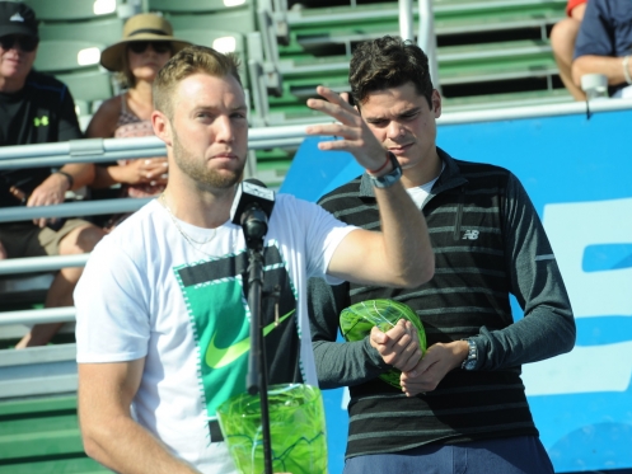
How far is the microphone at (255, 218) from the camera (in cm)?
473.0
